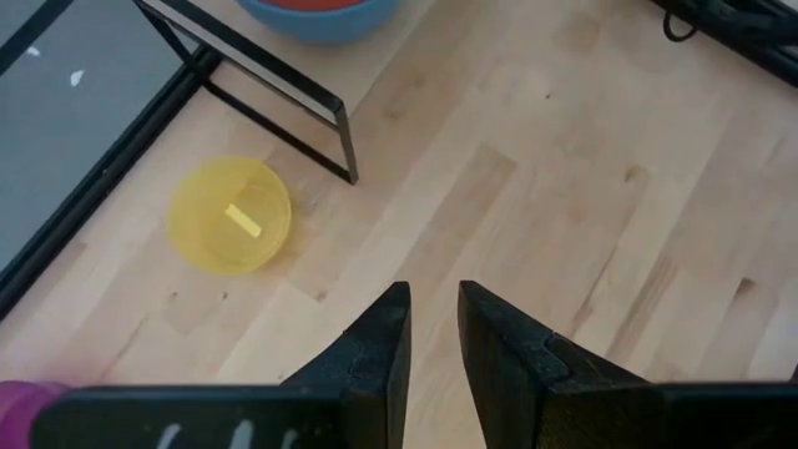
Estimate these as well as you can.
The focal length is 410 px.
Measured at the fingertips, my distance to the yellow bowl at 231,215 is 376mm.
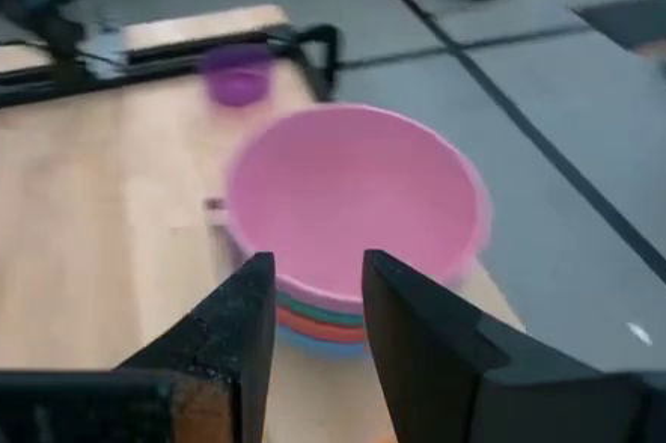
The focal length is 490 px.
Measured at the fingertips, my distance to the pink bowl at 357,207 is 229mm.
